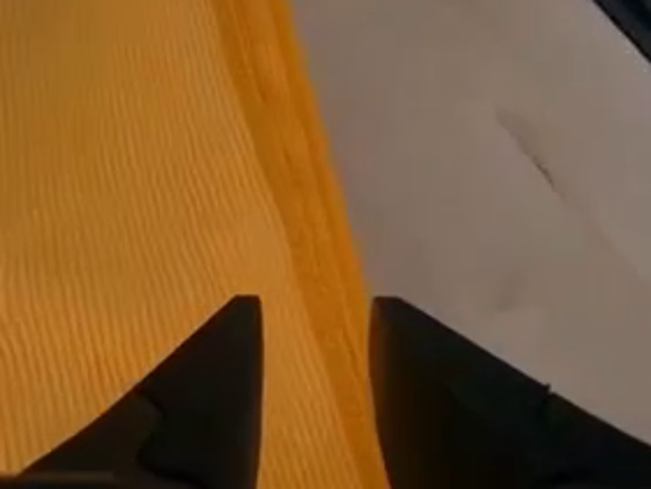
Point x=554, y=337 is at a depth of 19.3 cm.
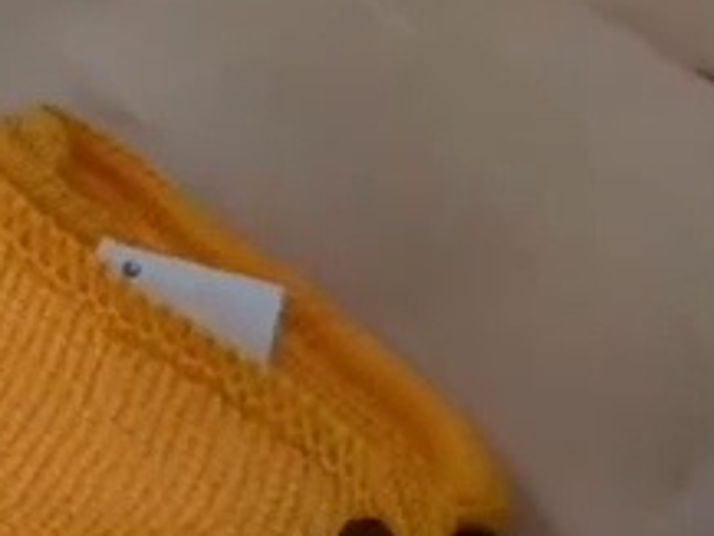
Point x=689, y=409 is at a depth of 10.1 cm.
